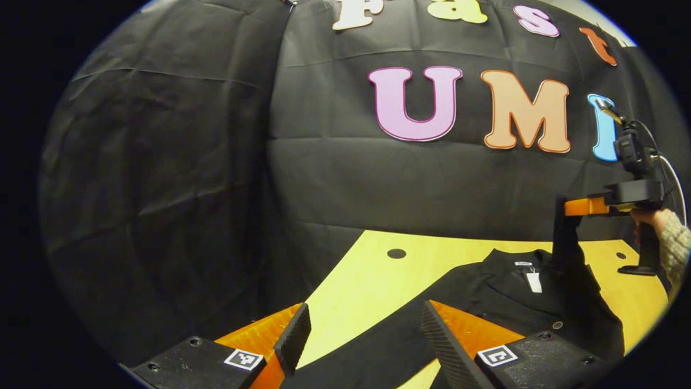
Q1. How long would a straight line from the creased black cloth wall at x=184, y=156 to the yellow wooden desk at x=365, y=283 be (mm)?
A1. About 604 mm.

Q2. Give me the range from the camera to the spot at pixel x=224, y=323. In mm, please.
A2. About 553 mm.

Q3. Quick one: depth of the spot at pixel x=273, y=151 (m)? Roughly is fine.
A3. About 0.86 m.

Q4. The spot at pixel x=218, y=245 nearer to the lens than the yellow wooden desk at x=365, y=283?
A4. No.

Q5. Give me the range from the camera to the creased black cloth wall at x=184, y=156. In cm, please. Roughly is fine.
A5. About 49 cm.

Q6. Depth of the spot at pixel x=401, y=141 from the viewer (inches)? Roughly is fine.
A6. About 27 in.

